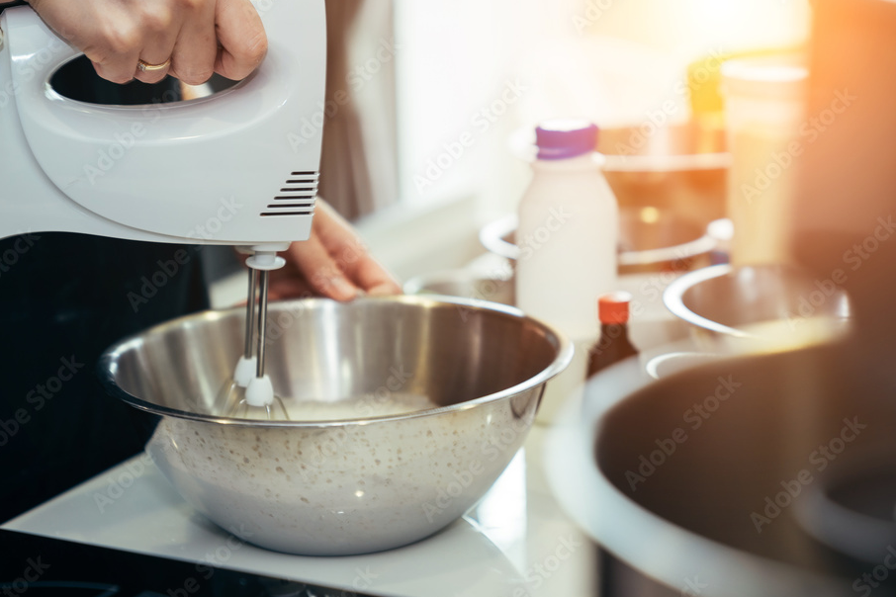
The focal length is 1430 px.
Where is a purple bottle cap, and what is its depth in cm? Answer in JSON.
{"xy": [565, 138], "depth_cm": 95.2}
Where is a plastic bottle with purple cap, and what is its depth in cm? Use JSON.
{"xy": [566, 241], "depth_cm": 96.8}
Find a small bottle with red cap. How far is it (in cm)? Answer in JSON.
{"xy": [611, 333], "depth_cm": 89.8}
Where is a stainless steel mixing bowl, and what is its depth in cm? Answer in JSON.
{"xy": [340, 455], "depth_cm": 71.7}
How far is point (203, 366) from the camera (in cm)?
87.6
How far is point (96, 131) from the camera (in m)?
0.698
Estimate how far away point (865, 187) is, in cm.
59.7
